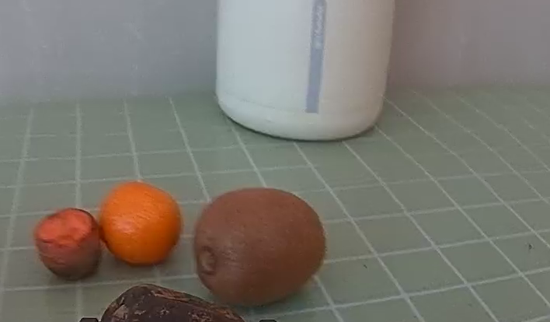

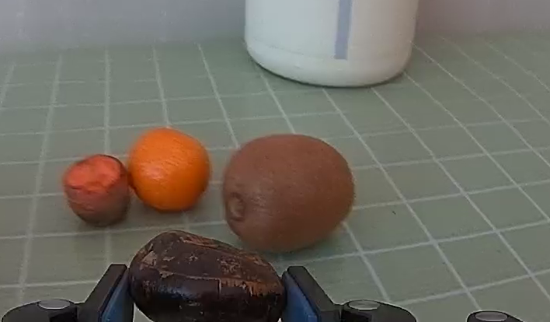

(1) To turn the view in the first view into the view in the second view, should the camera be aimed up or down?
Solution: down
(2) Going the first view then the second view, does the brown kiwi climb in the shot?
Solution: yes
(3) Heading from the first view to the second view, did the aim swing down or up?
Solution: down
